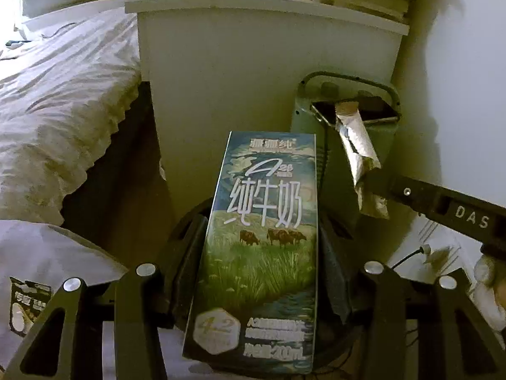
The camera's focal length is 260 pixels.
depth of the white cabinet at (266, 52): 49.5 centimetres
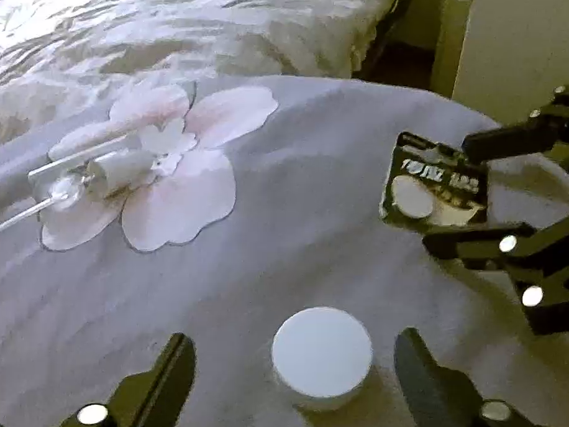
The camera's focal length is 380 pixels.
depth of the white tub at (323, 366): 12.5 centimetres
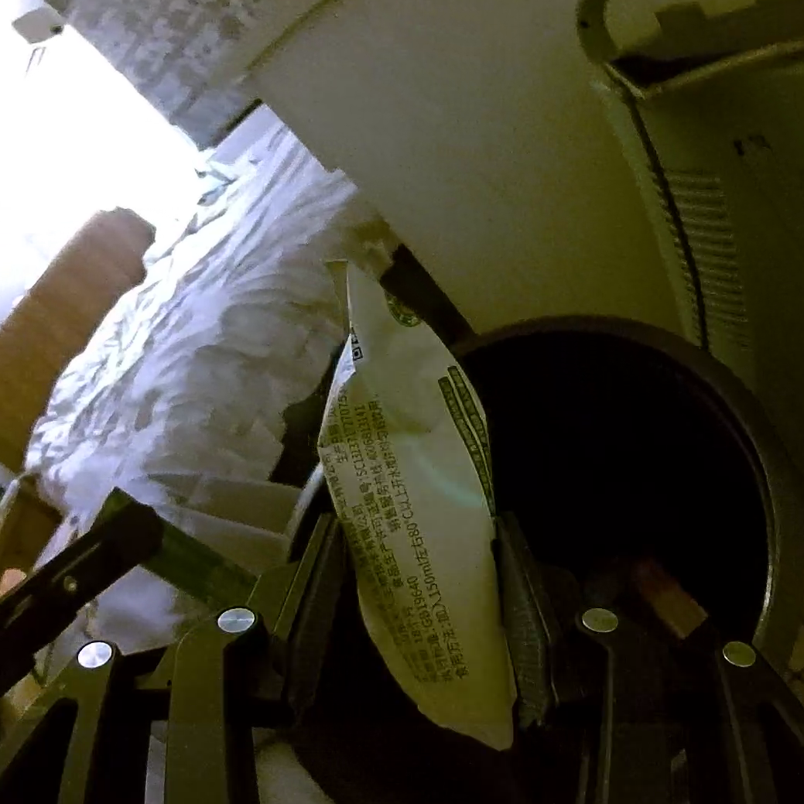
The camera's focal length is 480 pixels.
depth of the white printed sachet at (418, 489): 11.9 centimetres
